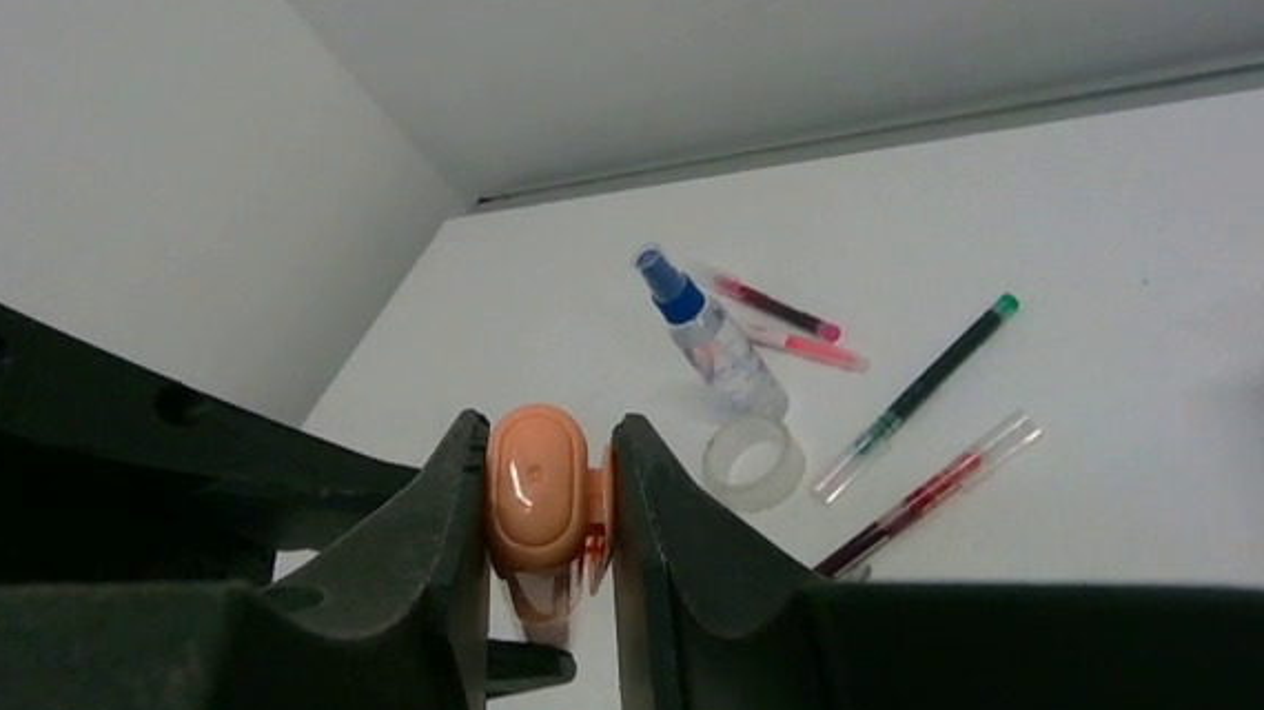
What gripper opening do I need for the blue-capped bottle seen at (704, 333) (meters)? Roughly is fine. 0.03
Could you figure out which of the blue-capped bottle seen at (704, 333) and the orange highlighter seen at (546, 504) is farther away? blue-capped bottle
